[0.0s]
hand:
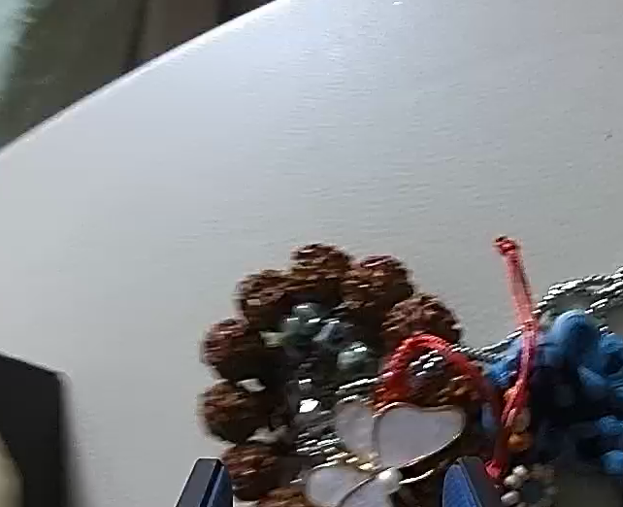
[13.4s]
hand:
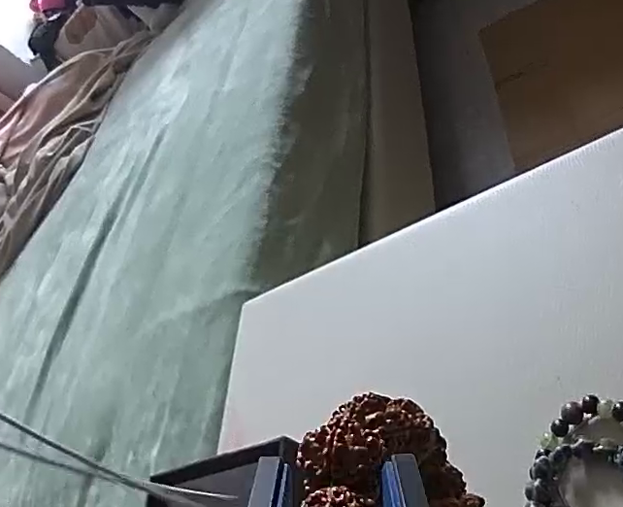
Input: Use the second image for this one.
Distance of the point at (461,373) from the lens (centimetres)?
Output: 29cm.
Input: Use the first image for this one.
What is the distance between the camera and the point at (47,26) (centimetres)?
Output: 48cm.
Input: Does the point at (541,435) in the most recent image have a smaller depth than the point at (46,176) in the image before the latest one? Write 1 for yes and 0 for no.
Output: 1
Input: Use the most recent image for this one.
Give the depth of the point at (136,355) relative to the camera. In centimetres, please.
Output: 53cm.
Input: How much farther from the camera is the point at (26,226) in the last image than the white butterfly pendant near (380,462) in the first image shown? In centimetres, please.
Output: 116cm.
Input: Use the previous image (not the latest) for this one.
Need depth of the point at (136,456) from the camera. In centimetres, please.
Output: 20cm.
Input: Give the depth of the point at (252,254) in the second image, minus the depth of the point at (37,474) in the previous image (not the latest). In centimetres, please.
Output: 32cm.
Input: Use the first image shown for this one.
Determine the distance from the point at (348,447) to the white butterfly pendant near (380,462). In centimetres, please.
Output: 1cm.
